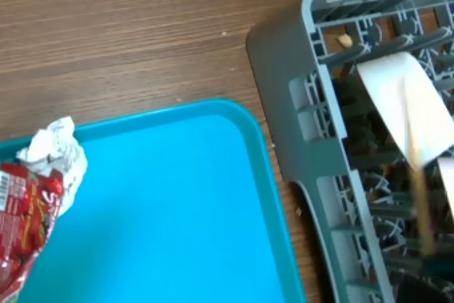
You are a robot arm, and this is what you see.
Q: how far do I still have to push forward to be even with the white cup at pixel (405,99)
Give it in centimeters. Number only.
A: 29.7
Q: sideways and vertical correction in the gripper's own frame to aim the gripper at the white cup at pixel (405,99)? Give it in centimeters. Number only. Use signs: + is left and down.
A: -19.3, 7.3
